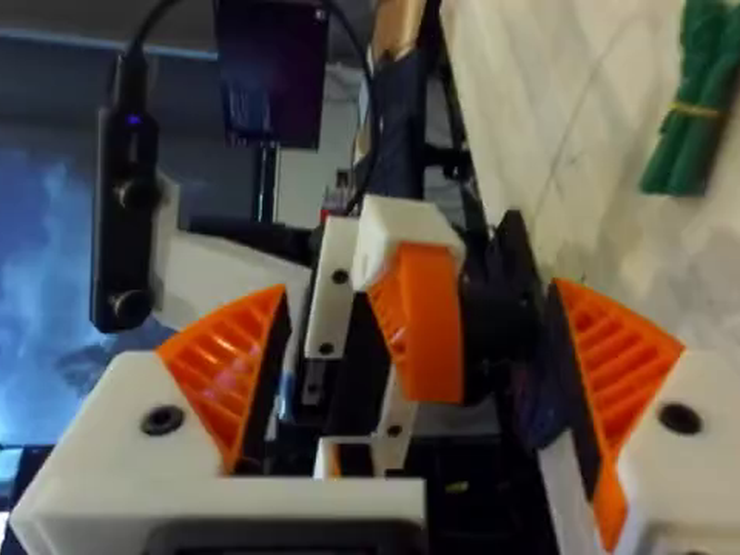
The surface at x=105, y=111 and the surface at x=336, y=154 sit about 2.2 metres from each other.
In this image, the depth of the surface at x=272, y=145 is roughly 2.2 metres.
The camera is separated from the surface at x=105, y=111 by 0.3 metres.
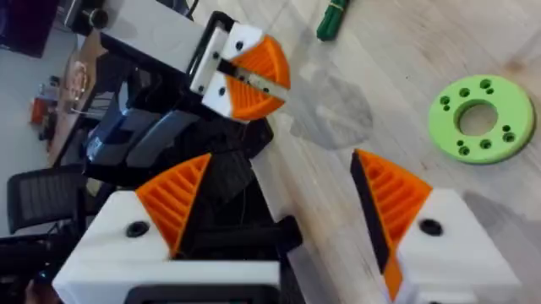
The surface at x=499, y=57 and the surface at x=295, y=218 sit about 0.3 metres from each other.
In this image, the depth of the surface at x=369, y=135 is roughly 0.4 metres.
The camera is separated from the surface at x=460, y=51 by 0.3 metres.
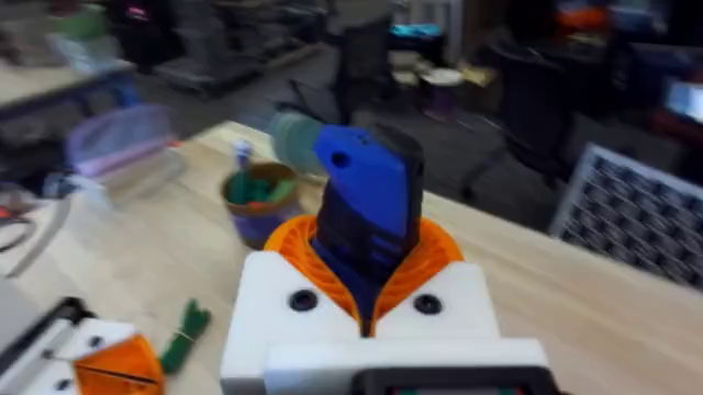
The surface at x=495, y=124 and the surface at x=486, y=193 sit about 0.9 metres from each other.
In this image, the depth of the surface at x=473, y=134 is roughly 2.8 metres.
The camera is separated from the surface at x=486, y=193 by 2.3 metres.
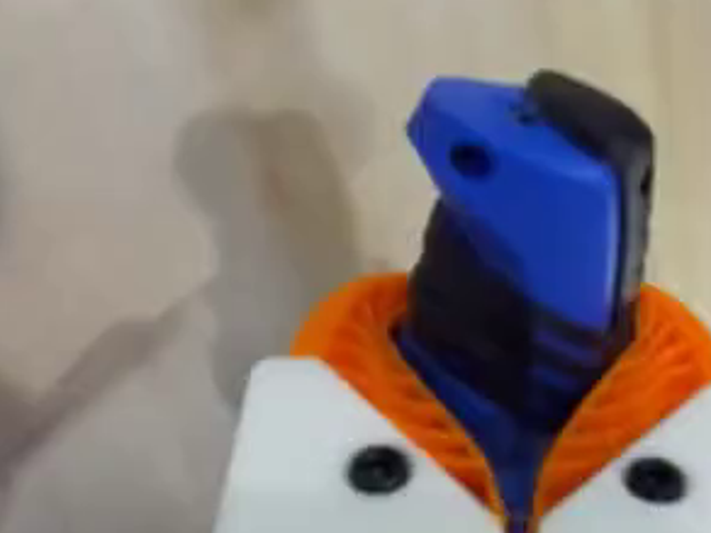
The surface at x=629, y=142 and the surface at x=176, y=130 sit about 0.1 metres from each other.
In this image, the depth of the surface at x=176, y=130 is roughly 0.2 metres.
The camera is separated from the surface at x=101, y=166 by 0.2 metres.
